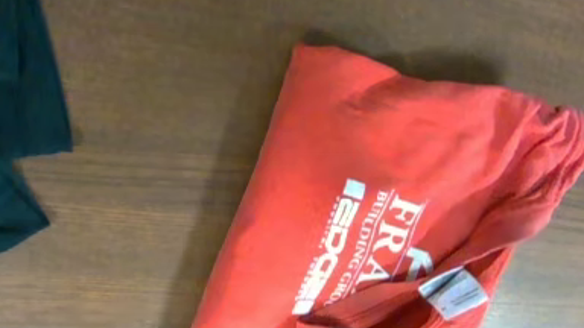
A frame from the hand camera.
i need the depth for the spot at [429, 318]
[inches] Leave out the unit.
12.8
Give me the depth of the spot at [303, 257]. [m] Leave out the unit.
0.310
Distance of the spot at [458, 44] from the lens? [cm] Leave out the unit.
36.9
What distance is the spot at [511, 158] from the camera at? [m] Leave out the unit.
0.350
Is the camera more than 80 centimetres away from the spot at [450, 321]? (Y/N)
N.
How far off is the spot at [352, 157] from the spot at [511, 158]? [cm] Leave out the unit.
11.9
